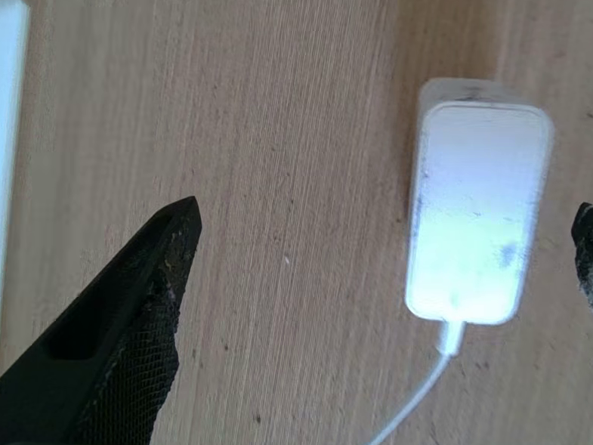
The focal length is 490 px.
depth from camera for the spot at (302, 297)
0.211m, roughly.
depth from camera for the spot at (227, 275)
0.221m, roughly.
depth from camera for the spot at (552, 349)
0.182m, roughly.
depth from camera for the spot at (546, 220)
0.185m, roughly.
